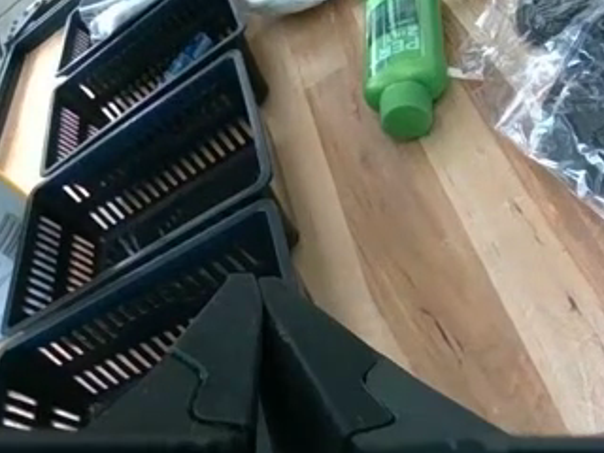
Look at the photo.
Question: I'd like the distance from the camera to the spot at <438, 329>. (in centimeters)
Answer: 23.0

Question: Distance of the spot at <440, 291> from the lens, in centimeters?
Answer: 23.9

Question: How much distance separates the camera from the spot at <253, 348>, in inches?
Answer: 3.0

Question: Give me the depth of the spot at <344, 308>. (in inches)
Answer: 10.1

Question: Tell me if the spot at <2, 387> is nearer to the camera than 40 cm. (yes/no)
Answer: yes

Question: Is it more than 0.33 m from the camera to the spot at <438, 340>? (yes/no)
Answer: no

